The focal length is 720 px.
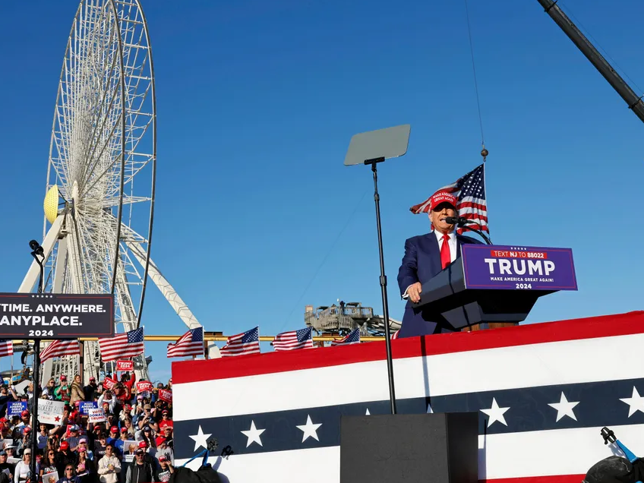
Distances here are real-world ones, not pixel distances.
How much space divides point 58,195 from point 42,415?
2156 cm

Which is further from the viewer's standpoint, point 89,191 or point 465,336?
point 89,191

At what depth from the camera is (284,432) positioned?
5876 millimetres

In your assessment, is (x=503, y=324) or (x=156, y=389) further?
(x=156, y=389)

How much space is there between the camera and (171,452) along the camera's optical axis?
11569 millimetres

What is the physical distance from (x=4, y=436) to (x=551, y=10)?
1333 cm

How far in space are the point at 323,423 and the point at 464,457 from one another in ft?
4.18

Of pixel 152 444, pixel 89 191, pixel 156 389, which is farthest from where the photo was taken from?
pixel 89 191

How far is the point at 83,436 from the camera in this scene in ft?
44.8

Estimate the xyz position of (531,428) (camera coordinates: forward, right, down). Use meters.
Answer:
(5.17, 1.51, 1.35)

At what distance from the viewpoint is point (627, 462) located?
4561mm

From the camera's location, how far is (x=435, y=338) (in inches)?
220

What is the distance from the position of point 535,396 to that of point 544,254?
1.06m

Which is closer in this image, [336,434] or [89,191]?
[336,434]

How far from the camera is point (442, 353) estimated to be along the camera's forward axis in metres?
5.52

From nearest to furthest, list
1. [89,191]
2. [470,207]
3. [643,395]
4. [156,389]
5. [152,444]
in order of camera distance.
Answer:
[643,395] < [470,207] < [152,444] < [156,389] < [89,191]

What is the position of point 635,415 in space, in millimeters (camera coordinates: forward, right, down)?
(4958, 2166, 1200)

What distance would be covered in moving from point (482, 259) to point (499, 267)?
16 cm

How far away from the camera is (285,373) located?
597 cm

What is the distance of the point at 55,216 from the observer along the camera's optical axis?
3418 centimetres

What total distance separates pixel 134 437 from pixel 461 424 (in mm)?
9823

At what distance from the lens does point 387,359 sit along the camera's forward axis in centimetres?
527

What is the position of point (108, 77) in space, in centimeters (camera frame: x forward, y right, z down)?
(2857, -844, -652)
